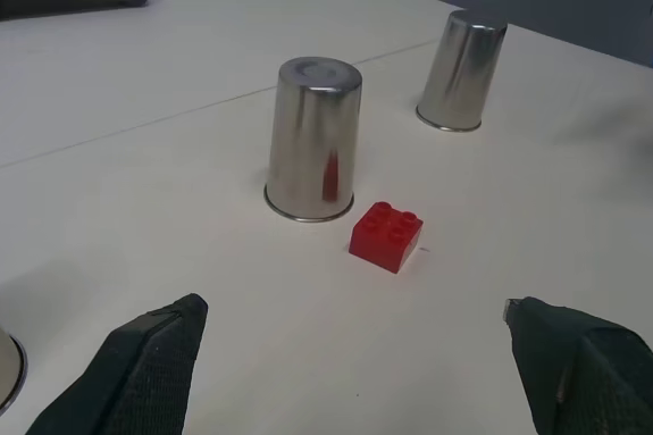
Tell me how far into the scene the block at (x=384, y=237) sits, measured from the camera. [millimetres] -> 244 millimetres.
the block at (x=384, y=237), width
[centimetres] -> 3.4 centimetres.
